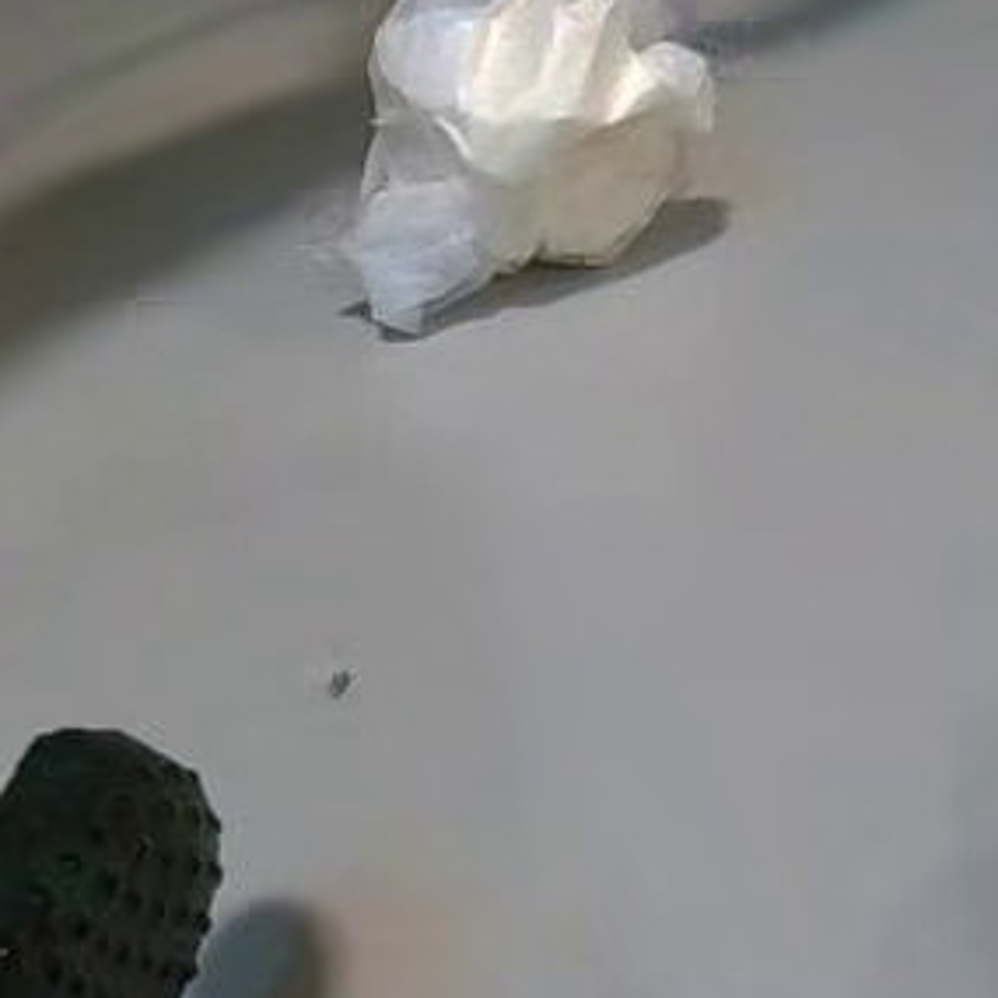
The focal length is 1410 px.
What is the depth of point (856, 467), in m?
0.143
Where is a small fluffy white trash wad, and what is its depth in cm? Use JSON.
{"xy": [541, 106], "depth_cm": 17.8}
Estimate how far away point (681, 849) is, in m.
0.110
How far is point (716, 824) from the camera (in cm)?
11.1
